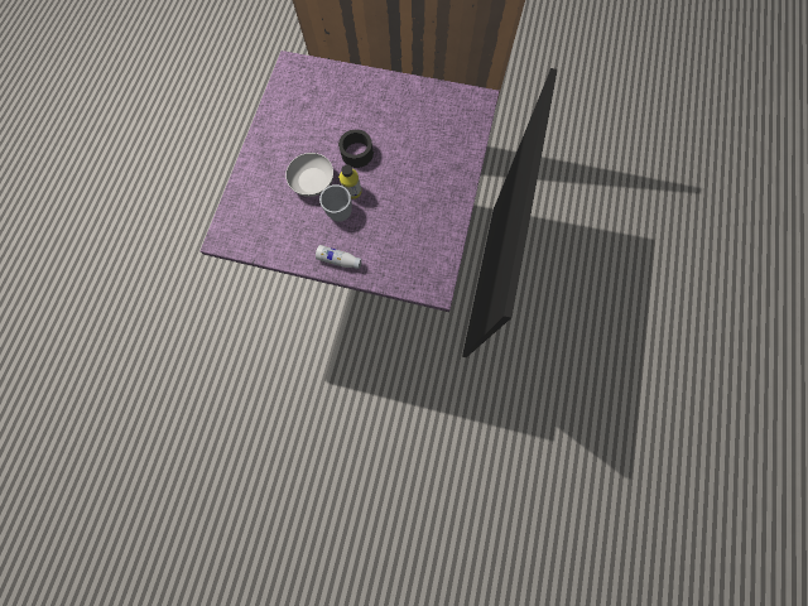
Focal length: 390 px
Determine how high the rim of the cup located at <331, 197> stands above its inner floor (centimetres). 6 centimetres.
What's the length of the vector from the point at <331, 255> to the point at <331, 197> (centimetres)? 19 centimetres.
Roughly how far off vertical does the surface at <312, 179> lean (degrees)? 90°.
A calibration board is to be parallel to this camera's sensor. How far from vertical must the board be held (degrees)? 75°.
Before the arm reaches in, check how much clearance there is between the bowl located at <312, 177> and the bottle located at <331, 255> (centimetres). 15 centimetres.
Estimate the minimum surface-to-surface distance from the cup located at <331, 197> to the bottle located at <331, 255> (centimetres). 9 centimetres.
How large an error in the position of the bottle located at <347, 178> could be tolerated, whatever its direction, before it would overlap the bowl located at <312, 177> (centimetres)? 3 centimetres.
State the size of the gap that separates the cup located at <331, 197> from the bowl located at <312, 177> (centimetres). 2 centimetres.
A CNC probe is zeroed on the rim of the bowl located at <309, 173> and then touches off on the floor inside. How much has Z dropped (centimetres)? 4 centimetres.
